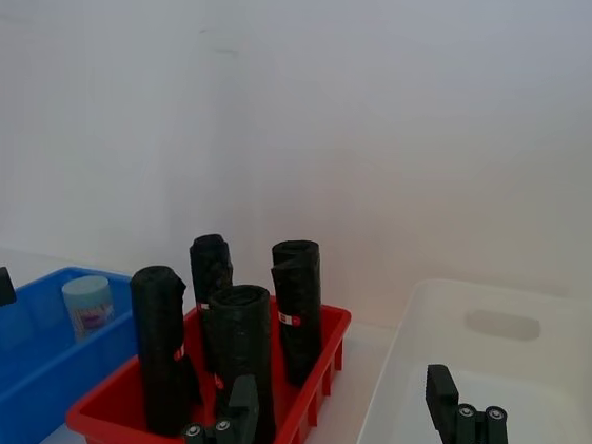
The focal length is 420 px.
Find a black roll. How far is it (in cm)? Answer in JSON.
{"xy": [295, 271], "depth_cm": 39.8}
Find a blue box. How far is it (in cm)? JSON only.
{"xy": [46, 369], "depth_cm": 37.2}
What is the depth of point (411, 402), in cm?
43.4
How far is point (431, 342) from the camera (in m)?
0.48
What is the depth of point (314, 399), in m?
0.39
